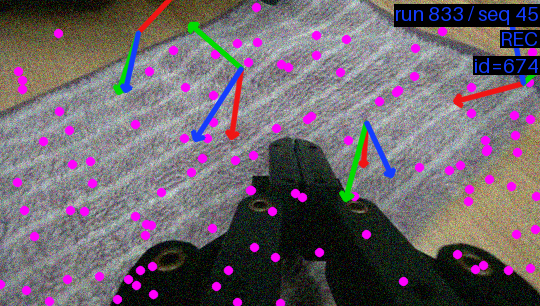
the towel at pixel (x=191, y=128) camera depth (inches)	5.1
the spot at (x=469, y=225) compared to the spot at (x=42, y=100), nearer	spot at (x=469, y=225)
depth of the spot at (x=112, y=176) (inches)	4.6
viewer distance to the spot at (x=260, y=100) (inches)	5.5
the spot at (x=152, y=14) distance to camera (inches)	6.8
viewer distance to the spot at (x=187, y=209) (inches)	4.1
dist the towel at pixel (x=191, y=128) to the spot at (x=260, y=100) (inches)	1.4
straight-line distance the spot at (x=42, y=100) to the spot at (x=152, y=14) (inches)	3.2
